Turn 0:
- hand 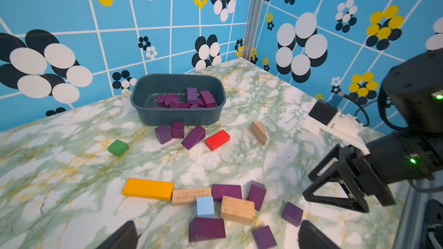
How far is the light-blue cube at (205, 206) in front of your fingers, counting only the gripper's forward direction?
0.147 m.
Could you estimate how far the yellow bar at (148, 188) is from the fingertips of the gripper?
0.262 m.
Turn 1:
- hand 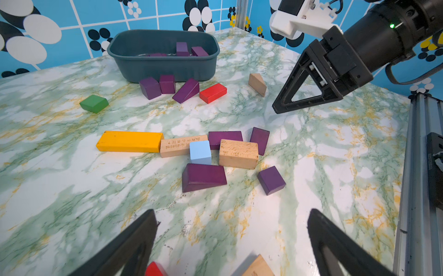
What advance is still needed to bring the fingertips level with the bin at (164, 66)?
0.304 m.
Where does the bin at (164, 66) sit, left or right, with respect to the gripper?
Left.
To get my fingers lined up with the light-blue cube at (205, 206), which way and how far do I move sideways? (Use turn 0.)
0.015 m to the left.
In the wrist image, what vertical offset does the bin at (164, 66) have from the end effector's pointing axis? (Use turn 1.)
0.051 m up.
